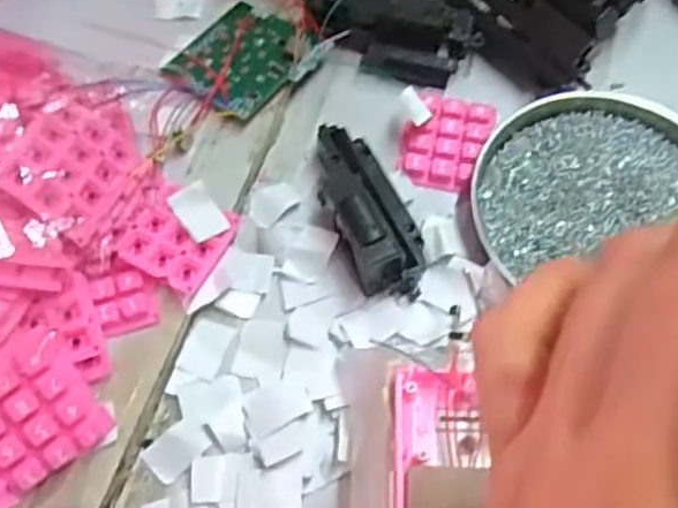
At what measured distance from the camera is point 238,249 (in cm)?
38.9

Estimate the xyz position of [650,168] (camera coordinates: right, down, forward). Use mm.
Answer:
(167, -46, 401)

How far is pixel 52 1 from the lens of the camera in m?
0.46

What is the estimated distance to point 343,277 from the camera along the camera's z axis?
1.253 feet

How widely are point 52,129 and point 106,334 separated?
0.323ft

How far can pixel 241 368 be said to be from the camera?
0.37 meters

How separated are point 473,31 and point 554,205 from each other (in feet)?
0.36

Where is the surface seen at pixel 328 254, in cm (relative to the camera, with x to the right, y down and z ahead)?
(-0.6, 0.0, 38.5)

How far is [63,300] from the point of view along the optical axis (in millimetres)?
341

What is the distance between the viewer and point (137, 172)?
1.246 feet

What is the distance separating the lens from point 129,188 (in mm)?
375

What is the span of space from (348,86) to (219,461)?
225 mm

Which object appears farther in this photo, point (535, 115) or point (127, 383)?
point (535, 115)

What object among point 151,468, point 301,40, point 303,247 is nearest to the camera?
point 151,468

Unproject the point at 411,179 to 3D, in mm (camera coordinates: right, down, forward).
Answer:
(39, -41, 411)

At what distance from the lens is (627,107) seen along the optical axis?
0.41 metres

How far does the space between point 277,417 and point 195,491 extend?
1.92 inches

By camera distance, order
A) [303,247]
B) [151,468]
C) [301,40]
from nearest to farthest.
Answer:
[151,468] → [303,247] → [301,40]

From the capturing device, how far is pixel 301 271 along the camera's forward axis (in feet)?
1.27

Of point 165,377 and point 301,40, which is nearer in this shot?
point 165,377

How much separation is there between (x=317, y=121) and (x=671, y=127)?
19.5 cm

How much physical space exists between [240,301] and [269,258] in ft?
0.09

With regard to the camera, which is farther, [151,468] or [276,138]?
[276,138]
